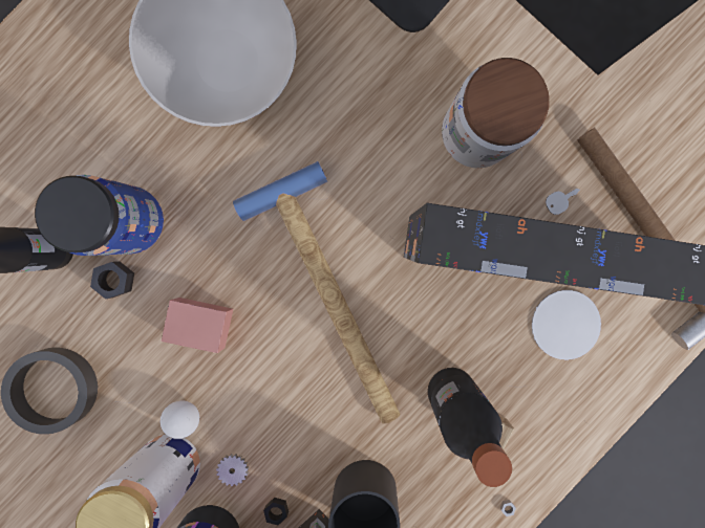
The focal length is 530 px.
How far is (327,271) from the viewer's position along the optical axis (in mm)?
634

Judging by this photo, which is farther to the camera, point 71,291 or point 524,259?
point 71,291

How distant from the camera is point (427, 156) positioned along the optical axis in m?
0.65

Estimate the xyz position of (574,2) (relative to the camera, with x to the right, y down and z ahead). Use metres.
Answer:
(0.211, -0.250, 0.492)

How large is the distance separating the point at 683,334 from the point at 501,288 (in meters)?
0.23

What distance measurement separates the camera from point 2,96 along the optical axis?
66.2 centimetres

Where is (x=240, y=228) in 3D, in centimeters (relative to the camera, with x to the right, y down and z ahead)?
(-13.4, -4.2, 65.8)

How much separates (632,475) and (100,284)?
155.2cm

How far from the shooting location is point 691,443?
1.52 meters

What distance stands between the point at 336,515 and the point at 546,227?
16.52 inches

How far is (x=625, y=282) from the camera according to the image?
0.44m

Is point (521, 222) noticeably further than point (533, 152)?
No

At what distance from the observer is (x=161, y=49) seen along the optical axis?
2.064 ft

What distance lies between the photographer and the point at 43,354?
2.122ft

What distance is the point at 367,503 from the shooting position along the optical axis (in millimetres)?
660

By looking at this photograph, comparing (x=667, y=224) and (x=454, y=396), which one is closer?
(x=454, y=396)

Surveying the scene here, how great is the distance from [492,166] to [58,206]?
470 mm
